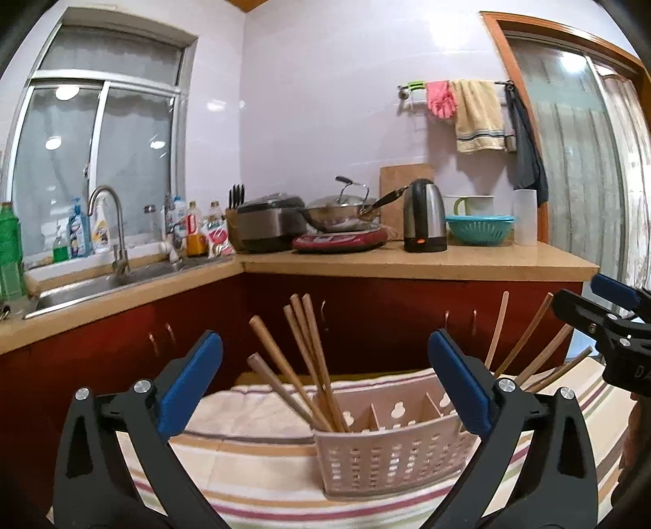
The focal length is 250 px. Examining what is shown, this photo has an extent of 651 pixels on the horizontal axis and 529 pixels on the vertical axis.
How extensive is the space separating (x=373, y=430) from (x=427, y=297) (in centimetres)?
44.1

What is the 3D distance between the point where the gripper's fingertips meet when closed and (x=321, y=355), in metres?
0.10

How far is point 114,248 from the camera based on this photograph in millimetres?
756

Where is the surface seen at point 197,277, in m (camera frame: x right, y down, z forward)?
(-0.398, 0.047, 0.701)

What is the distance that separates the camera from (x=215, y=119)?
1347 mm

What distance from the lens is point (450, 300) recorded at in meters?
0.58

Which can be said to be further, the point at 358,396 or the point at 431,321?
the point at 431,321

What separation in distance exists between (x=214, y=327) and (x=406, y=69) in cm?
145.9

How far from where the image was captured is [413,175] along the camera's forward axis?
3.472 feet

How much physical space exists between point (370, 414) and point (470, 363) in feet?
0.65

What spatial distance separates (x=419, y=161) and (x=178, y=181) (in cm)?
131.9

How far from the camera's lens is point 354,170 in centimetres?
121.8

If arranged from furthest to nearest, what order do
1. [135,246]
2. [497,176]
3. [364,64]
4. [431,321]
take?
[364,64]
[135,246]
[497,176]
[431,321]

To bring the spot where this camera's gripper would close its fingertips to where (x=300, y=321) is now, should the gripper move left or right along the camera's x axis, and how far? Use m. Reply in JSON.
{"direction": "left", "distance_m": 0.023}

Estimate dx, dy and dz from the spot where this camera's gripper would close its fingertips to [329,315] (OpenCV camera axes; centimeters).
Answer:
(1.0, 12.8, 63.0)

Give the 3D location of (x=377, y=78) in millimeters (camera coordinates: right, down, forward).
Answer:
(272, -975, 1047)

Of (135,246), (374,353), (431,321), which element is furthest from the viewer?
(135,246)

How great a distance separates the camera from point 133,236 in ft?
3.47

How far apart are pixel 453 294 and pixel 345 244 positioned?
386mm

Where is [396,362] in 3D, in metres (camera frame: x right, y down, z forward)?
(0.207, 0.294, 0.679)

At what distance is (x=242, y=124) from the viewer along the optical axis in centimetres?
151.9

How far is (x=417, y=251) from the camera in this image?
0.74m

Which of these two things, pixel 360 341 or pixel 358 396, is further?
pixel 360 341

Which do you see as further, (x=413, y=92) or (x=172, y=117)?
(x=172, y=117)

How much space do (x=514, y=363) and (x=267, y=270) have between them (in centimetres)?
82.8

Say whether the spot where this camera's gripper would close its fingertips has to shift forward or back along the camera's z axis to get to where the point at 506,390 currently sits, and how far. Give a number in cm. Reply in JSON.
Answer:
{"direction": "back", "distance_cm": 7.0}

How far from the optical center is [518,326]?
498mm
